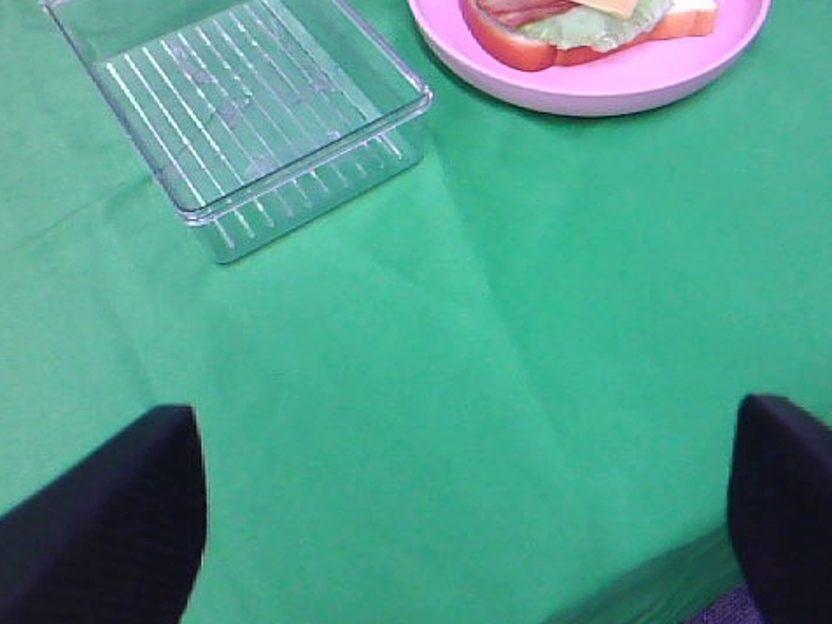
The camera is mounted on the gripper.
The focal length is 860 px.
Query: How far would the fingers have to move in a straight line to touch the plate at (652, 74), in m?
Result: About 0.403 m.
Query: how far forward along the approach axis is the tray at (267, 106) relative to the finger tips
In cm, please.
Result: About 38.0 cm.
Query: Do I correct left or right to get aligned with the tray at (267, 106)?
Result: Left.
